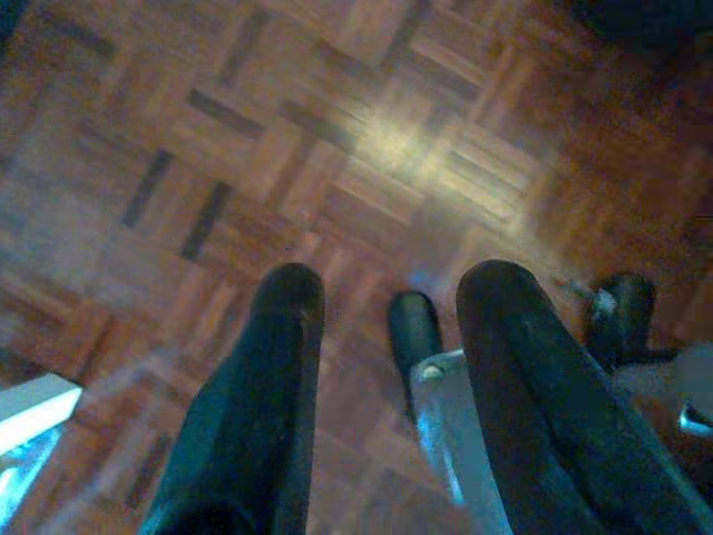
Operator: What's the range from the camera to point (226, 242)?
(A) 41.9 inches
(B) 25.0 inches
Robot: B
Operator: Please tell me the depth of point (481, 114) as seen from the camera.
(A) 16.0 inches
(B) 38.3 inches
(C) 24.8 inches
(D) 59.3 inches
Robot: C
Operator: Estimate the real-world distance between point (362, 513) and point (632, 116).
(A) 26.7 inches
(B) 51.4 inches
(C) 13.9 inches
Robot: A
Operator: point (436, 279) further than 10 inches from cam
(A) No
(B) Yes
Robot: B
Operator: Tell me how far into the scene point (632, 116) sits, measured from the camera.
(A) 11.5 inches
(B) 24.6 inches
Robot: B
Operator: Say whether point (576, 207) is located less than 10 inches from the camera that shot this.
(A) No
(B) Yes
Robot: A
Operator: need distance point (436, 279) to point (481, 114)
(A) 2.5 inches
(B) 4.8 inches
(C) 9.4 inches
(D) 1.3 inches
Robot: C
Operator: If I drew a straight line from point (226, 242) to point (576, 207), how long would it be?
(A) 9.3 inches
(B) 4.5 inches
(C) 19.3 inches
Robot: C
